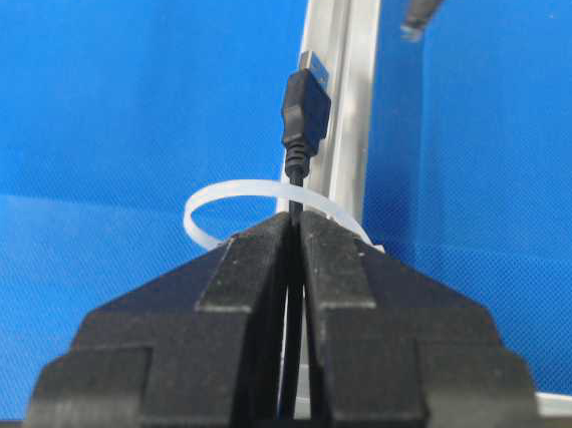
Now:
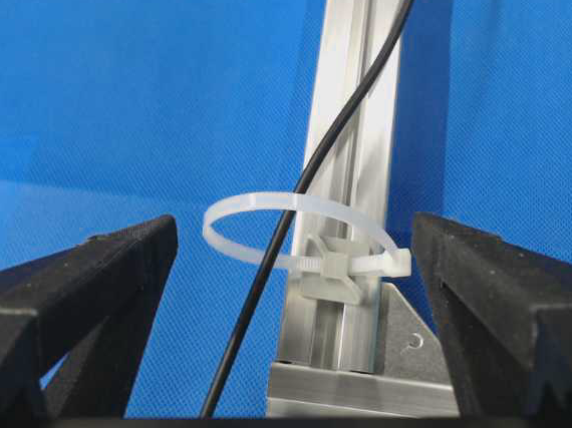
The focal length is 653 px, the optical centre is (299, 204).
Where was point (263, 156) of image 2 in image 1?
[244, 168]
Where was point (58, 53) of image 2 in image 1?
[46, 71]
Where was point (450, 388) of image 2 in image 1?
hidden
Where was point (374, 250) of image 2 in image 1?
hidden
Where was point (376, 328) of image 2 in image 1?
hidden
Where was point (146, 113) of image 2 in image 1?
[130, 127]
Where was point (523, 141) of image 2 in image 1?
[493, 154]
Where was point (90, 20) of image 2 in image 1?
[78, 41]
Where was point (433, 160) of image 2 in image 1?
[407, 172]
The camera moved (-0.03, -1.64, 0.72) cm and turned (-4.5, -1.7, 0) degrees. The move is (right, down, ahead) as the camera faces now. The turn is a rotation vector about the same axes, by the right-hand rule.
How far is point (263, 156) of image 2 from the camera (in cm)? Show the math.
Match in image 1: (244, 168)
Lens distortion: small
With the camera's turn undone = (244, 168) rotated by (4.5, 1.7, 0) degrees = (263, 116)
Parallax in y = 116 - 156 = -40 px
Pixels from centre = 116 - 204 = -88 px
Depth = (focal length · move down - pixels from centre · move ahead) / parallax = (653 · (-1.64) - (-88) · 0.72) / (-40) = (-1070.92 - (-63.36)) / (-40) = -1007.56 / (-40) = 25.2 cm
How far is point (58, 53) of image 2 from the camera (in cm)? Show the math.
Match in image 1: (46, 71)
Lens distortion: small
With the camera's turn undone = (46, 71) rotated by (4.5, 1.7, 0) degrees = (63, 18)
Parallax in y = 18 - 53 = -35 px
Pixels from centre = 18 - 204 = -186 px
Depth = (focal length · move down - pixels from centre · move ahead) / parallax = (653 · (-1.64) - (-186) · 0.72) / (-35) = (-1070.92 - (-133.92)) / (-35) = -937 / (-35) = 26.8 cm
